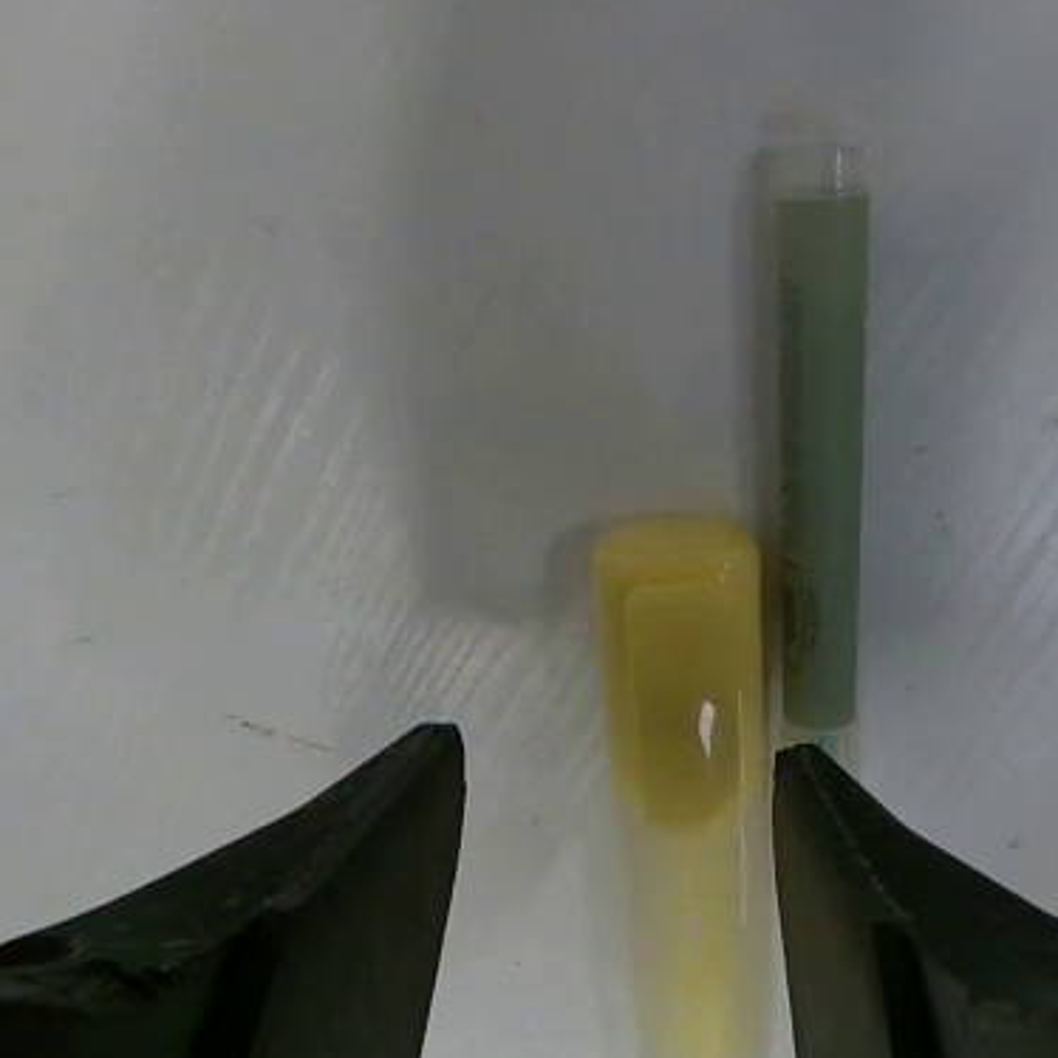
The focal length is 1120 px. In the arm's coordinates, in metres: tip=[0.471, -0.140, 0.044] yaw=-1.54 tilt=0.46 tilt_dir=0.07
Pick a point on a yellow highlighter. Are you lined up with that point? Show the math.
Yellow highlighter: pixel (686, 793)
Going straight down, the gripper lands at: (617, 706)
Gap right in the image ≈ 0.011 m
Gap up in the image ≈ -0.015 m
Image right, in the arm's axes = (cos(yaw), sin(yaw)) = (cos(-1.54), sin(-1.54)) = (0.031, -1.000)
Image up, in the arm's axes = (-sin(yaw), cos(yaw)) = (1.000, 0.031)
Move = gap right × image right + gap up × image up = 0.011 × (0.031, -1.000) + (-0.015) × (1.000, 0.031) = (-0.015, -0.011) m
Target = tip + move = (0.471, -0.140) + (-0.015, -0.011) = (0.456, -0.151) m
Length of the move = √((-0.015)² + (-0.011)²) = 0.019 m
Lined up (within 0.02 m)? 0.019 < 0.02, so yes
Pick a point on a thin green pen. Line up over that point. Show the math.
Thin green pen: pixel (824, 451)
Going straight down, the gripper lands at: (617, 706)
Gap right in the image ≈ 0.029 m
Gap up in the image ≈ 0.036 m
Image right, in the arm's axes = (cos(yaw), sin(yaw)) = (cos(-1.54), sin(-1.54)) = (0.031, -1.000)
Image up, in the arm's axes = (-sin(yaw), cos(yaw)) = (1.000, 0.031)
Move = gap right × image right + gap up × image up = 0.029 × (0.031, -1.000) + 0.036 × (1.000, 0.031) = (0.037, -0.028) m
Target = tip + move = (0.471, -0.140) + (0.037, -0.028) = (0.508, -0.168) m
Length of the move = √(0.037² + (-0.028)²) = 0.046 m
Already lined up (within 0.02 m)? 0.046 ≥ 0.02, so no
